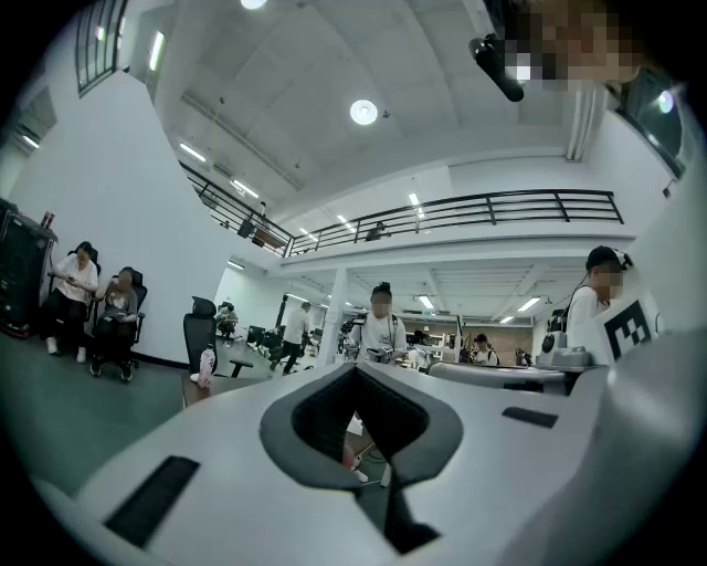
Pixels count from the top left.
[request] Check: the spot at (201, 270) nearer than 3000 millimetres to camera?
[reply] yes
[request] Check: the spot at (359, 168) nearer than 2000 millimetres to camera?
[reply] no
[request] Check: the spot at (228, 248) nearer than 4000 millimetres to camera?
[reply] yes
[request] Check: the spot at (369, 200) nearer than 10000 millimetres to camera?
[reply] yes
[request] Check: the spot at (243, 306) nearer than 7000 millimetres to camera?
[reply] yes
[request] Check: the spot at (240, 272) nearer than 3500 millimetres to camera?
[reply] no
